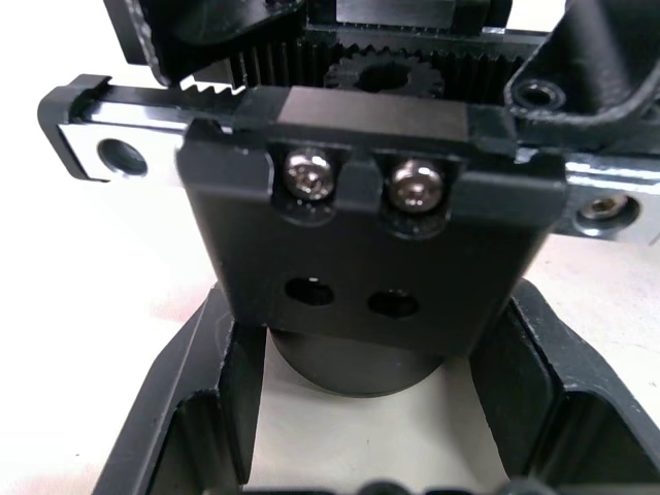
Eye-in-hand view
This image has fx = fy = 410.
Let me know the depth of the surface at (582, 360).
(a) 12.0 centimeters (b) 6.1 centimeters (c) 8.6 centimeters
(b) 6.1 centimeters
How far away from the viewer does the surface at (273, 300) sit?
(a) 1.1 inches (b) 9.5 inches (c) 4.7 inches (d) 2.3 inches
(d) 2.3 inches
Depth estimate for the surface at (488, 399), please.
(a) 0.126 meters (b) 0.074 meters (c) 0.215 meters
(b) 0.074 meters
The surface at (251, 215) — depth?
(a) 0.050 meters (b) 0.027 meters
(a) 0.050 meters
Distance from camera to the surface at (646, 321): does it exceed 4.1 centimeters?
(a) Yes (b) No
(a) Yes
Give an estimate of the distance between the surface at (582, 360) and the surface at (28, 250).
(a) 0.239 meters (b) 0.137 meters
(b) 0.137 meters
